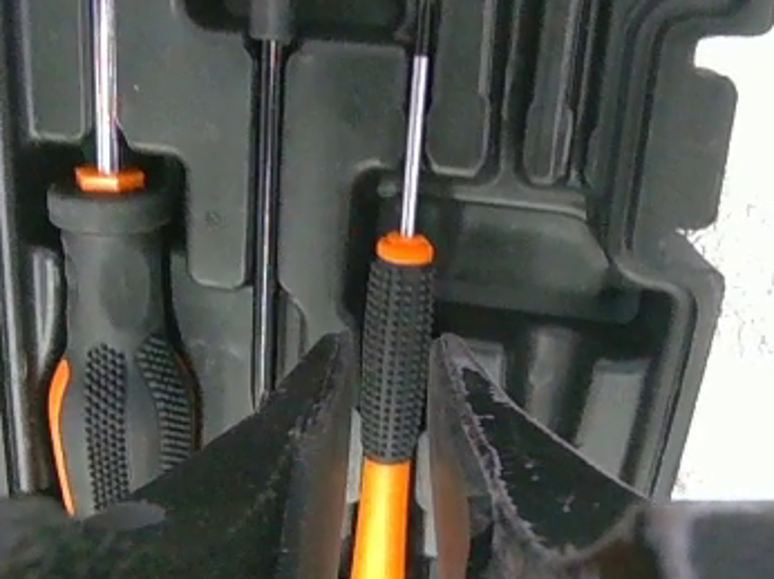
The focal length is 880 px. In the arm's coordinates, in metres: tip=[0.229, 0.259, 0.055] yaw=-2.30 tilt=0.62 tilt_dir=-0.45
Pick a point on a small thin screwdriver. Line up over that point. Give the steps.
Small thin screwdriver: pixel (390, 372)
Where the gripper would land: (410, 316)
Gap right in the picture ≈ -0.004 m
Gap up in the picture ≈ -0.012 m
Picture right, in the arm's axes = (cos(yaw), sin(yaw)) = (cos(-2.30), sin(-2.30)) = (-0.666, -0.746)
Picture up, in the arm's axes = (-sin(yaw), cos(yaw)) = (0.746, -0.666)
Move = gap right × picture right + gap up × picture up = -0.004 × (-0.666, -0.746) + (-0.012) × (0.746, -0.666) = (-0.006, 0.011) m
New position = tip + move = (0.229, 0.259) + (-0.006, 0.011) = (0.223, 0.270) m
Distance to move = √((-0.006)² + 0.011²) = 0.013 m
Lined up to begin with (within 0.02 m)? 0.013 < 0.02, so yes
